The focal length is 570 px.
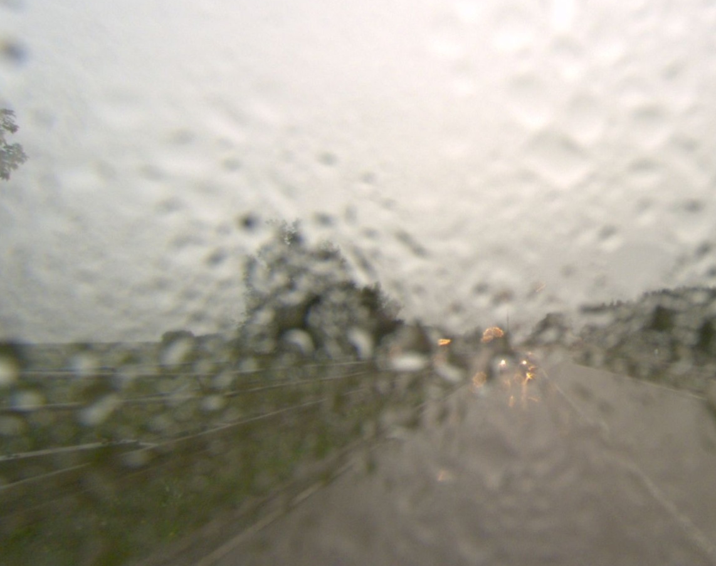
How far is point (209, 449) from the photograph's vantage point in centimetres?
643

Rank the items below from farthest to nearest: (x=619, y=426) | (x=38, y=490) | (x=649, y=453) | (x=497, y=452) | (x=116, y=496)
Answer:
(x=619, y=426)
(x=497, y=452)
(x=649, y=453)
(x=116, y=496)
(x=38, y=490)

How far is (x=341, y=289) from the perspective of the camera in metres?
26.5

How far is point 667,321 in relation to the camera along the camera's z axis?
1605 inches

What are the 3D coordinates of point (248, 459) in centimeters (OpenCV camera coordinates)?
(-136, 233, 800)

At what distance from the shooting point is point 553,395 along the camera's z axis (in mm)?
17959

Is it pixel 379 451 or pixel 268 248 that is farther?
pixel 268 248

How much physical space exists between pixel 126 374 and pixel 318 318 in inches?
592

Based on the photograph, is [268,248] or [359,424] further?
[268,248]

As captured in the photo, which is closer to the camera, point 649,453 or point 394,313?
point 649,453

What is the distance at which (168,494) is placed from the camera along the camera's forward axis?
226 inches

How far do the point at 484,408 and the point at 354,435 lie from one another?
570 centimetres

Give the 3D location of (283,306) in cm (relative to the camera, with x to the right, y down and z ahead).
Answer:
(-277, 104, 2562)

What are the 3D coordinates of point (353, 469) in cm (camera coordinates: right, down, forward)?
(-4, 261, 813)

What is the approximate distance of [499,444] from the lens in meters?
9.26

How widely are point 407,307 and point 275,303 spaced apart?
13324 mm

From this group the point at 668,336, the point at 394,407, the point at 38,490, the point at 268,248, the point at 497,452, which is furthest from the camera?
the point at 668,336

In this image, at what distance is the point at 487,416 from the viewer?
42.7ft

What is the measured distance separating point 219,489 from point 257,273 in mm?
21133

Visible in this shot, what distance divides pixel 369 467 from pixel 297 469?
1046 mm

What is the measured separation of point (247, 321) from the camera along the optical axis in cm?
2772

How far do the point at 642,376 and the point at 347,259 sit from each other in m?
14.9

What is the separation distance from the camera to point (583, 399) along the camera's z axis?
1585 centimetres
